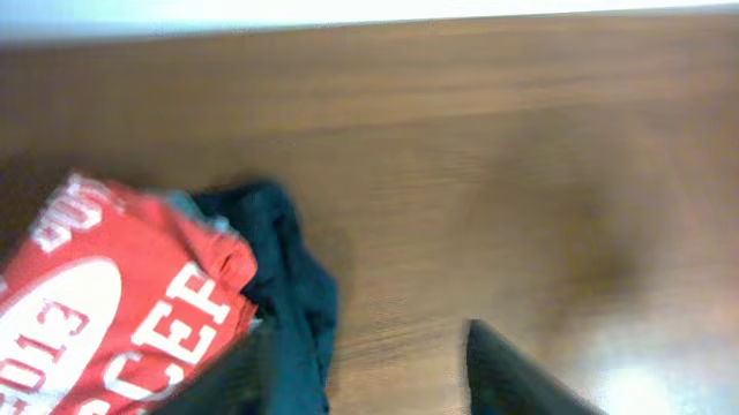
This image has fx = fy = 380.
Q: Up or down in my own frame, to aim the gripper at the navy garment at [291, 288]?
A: down
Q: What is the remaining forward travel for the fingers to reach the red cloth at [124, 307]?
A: approximately 144 mm
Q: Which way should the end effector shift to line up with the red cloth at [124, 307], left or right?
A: left
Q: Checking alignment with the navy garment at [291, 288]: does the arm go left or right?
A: left
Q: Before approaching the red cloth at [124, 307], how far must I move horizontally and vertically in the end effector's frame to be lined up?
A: 182 mm to the left; 115 mm down
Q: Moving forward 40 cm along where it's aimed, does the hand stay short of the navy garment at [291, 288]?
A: no
